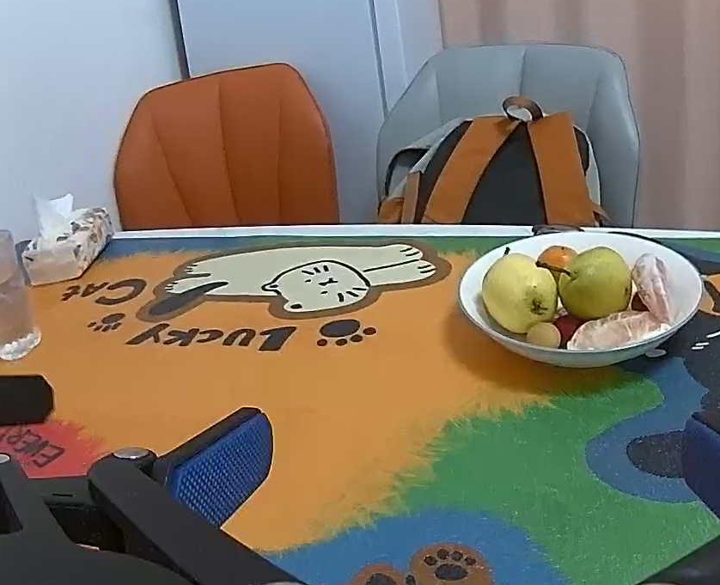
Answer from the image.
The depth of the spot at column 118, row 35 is 125.1cm.
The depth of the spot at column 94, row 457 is 47.1cm.
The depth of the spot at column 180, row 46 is 146.0cm.
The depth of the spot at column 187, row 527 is 7.5cm.
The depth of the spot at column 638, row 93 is 154.7cm.
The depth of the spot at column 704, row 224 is 162.8cm.
